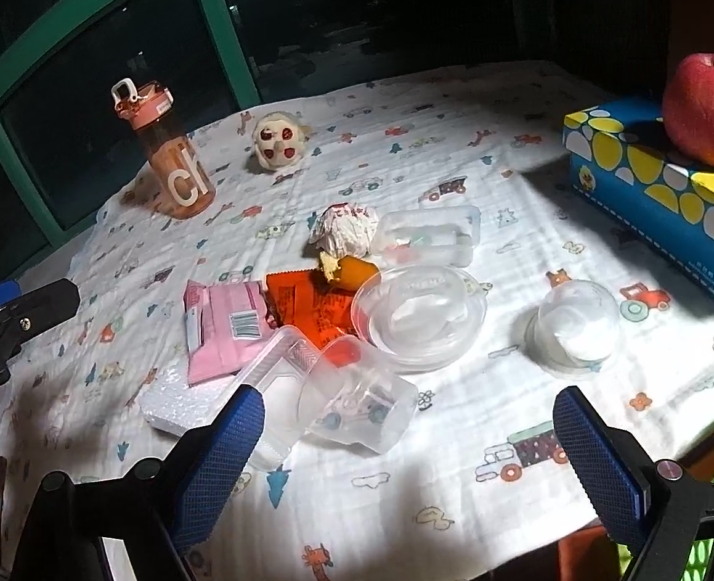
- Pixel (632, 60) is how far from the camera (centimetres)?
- Somewhere near 41.7 cm.
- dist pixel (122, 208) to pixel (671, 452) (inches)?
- That's roughly 35.5 in.
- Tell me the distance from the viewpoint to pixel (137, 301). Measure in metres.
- It's roughly 0.420 m from the lens.
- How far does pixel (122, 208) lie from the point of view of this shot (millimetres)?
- Looks like 685 mm.
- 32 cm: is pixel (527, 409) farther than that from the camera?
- no
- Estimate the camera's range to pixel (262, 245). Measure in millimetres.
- Maybe 411 mm.
